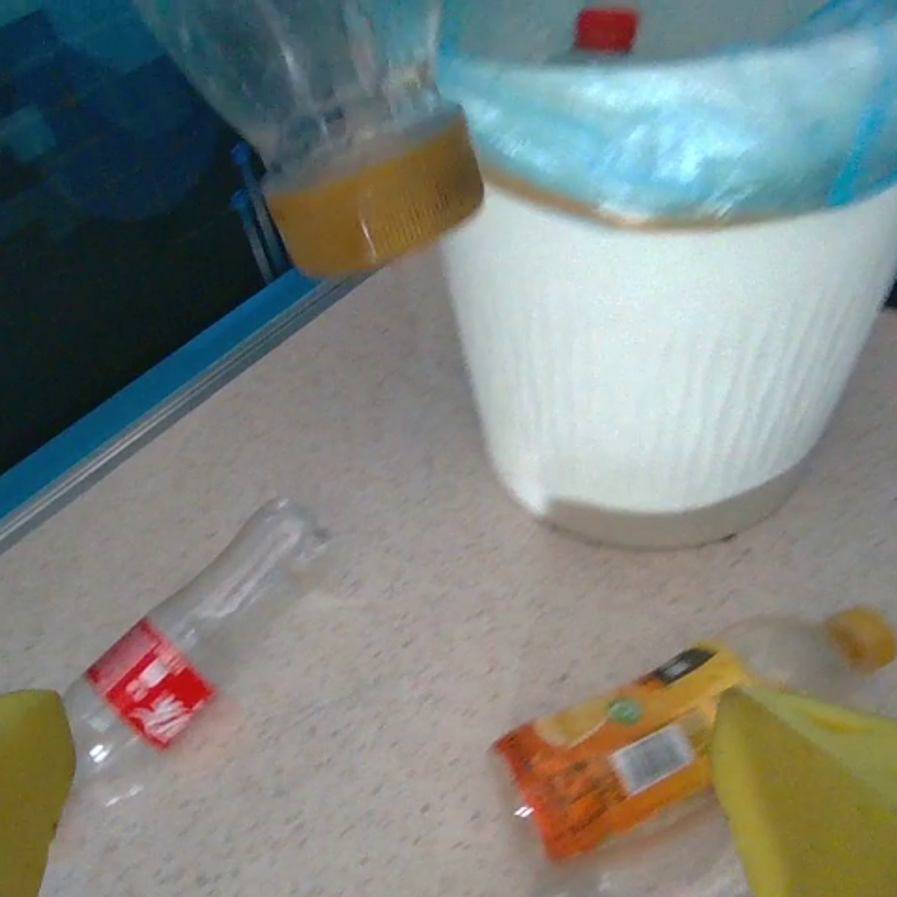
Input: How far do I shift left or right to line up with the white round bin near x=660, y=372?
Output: Right 5.1 inches.
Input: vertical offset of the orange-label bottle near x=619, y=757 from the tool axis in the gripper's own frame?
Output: Down 7.6 inches.
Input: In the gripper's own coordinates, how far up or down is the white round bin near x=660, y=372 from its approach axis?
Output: Down 1.7 inches.
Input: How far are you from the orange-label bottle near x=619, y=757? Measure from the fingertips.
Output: 10.8 inches.
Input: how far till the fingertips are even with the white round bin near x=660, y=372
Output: 10.1 inches.
